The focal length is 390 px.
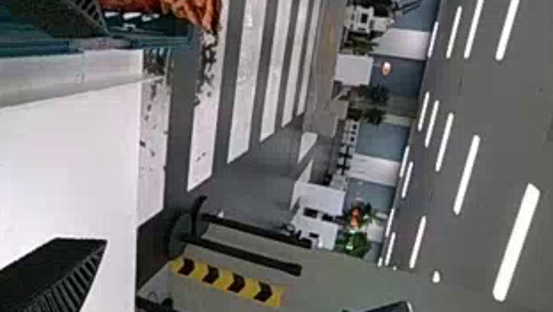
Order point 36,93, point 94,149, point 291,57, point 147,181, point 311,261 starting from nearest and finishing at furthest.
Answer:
point 36,93, point 94,149, point 147,181, point 311,261, point 291,57

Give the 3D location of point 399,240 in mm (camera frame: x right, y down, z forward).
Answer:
(3413, 2346, 11177)

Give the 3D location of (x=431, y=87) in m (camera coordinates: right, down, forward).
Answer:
(4.672, -2.088, 11.970)

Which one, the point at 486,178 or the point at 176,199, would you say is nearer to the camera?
the point at 176,199

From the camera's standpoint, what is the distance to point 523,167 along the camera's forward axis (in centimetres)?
416.1

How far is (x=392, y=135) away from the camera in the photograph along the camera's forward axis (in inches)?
590.21

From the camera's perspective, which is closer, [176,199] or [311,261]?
[176,199]

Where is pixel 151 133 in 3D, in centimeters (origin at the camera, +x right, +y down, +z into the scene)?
(-69.4, -12.3, 208.0)

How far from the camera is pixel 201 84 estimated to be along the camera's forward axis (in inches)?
99.78

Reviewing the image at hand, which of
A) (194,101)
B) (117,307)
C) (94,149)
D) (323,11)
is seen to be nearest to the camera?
(94,149)

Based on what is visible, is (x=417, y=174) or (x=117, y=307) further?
(x=417, y=174)

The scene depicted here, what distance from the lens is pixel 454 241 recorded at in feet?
19.961

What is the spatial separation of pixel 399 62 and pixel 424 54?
888 millimetres

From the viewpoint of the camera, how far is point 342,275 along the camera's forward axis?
291.9cm

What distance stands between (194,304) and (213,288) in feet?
0.661

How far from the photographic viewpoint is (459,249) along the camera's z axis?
5752 millimetres

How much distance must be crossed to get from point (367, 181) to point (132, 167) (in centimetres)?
1528.5

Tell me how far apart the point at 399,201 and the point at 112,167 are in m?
13.266

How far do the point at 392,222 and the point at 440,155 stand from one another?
5.760 meters

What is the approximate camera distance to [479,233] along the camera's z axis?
507.2 cm

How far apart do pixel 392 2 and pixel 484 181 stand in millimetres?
5549

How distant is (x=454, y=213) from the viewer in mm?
6418

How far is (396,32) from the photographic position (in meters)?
14.397
